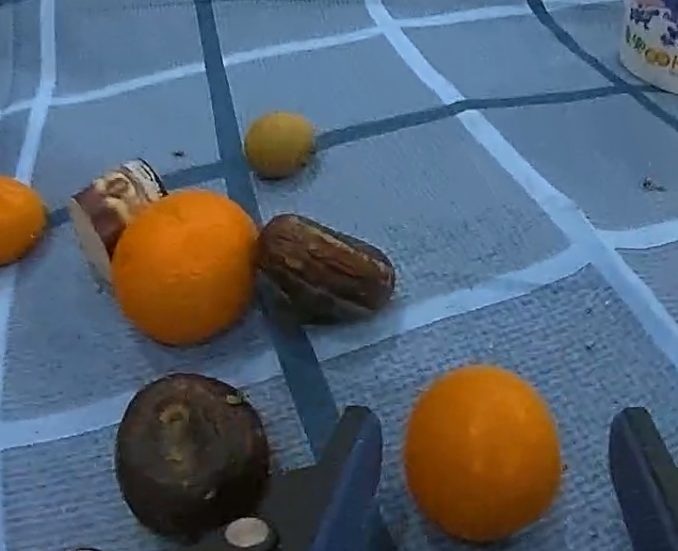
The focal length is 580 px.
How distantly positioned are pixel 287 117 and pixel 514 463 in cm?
16.5

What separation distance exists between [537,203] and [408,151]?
0.200 ft

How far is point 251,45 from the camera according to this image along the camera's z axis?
31.9 cm

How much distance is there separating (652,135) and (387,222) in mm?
141

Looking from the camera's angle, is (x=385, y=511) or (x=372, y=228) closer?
(x=385, y=511)

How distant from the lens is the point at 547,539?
0.401 feet

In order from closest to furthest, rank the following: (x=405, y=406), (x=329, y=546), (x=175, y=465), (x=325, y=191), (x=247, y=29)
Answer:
(x=329, y=546)
(x=175, y=465)
(x=405, y=406)
(x=325, y=191)
(x=247, y=29)

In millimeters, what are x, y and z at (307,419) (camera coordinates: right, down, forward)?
(-10, 39, 155)

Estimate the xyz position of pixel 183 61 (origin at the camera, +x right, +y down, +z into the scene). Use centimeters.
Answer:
(-9.5, -12.0, 31.2)

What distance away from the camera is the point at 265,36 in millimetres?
323

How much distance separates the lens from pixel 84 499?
140 millimetres

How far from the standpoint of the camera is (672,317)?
0.16 meters

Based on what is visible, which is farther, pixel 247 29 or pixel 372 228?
pixel 247 29

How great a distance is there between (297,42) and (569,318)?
9.12 inches

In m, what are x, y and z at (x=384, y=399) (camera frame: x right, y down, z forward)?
(0.012, 0.034, 0.156)

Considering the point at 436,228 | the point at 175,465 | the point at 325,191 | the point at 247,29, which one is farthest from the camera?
the point at 247,29

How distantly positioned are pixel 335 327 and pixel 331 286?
0.02 meters

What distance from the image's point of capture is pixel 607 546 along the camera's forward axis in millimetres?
118

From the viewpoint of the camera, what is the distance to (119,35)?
319 millimetres

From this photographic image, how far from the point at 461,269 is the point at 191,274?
0.09 m

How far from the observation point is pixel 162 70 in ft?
1.01

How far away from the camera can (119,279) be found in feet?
0.54

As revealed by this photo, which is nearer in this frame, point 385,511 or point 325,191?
point 385,511
